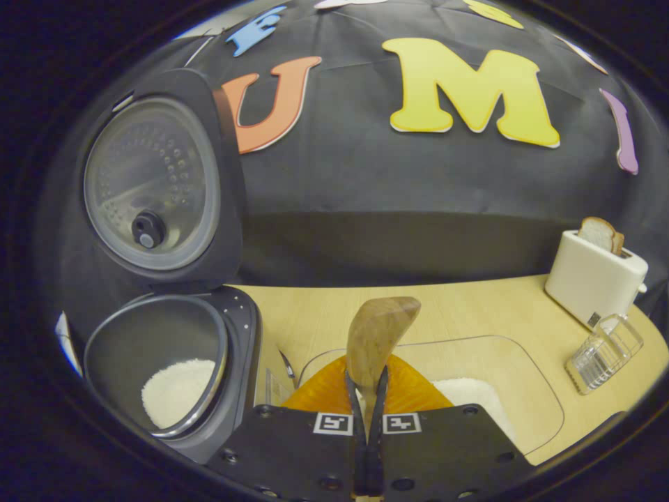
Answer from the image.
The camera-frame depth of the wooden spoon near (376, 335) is 3.9in.
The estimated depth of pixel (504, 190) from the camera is 13.4in.
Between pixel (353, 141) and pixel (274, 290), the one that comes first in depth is pixel (353, 141).
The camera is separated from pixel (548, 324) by 10.2in.
